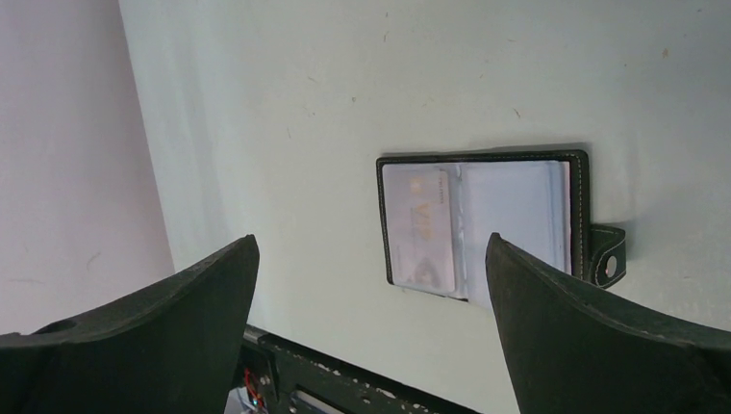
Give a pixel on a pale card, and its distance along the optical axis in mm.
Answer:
(423,225), 301 mm

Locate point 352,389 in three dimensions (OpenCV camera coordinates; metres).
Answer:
(-0.013, 0.184, 0.422)

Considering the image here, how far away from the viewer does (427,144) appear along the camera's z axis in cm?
29.4

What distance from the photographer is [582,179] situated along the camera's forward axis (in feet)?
0.703

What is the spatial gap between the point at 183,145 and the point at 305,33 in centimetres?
35.9

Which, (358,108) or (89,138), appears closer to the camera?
(358,108)

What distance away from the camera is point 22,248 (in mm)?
695

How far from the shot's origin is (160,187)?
0.772 meters

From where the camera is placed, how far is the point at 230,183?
54.4 cm

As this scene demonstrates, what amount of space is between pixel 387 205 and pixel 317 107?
4.77 inches

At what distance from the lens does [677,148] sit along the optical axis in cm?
18.6

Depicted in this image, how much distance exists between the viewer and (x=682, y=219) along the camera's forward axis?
0.625 feet

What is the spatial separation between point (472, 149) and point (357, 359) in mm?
244

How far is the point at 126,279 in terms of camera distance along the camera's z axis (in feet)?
2.604

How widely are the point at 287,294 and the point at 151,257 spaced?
1.544 ft

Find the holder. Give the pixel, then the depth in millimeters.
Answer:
[482, 221], 262 millimeters

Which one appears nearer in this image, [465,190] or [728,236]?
[728,236]

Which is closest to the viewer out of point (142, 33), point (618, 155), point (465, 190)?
point (618, 155)

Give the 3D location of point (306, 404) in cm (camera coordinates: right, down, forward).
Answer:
(-7.0, 23.5, 49.7)
